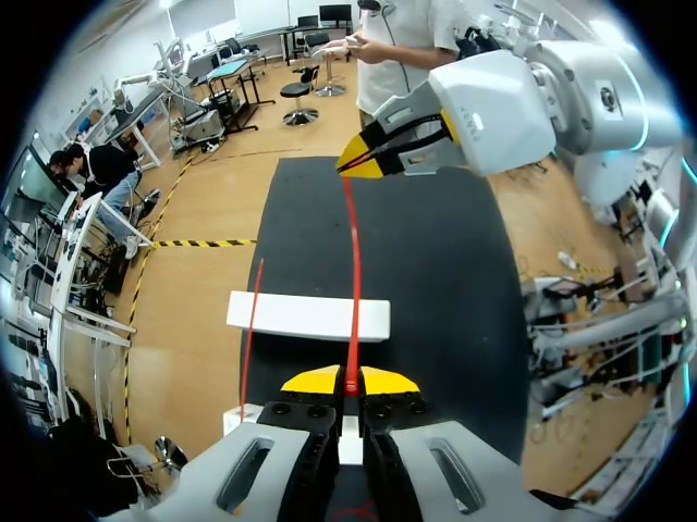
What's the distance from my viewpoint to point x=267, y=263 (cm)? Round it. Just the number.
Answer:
51
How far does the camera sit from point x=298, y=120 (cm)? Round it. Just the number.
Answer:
186
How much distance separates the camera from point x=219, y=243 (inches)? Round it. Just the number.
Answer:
55
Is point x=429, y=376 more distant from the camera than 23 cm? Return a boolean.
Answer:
True
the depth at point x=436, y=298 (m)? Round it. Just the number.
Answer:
0.49
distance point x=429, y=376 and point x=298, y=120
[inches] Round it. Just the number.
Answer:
91
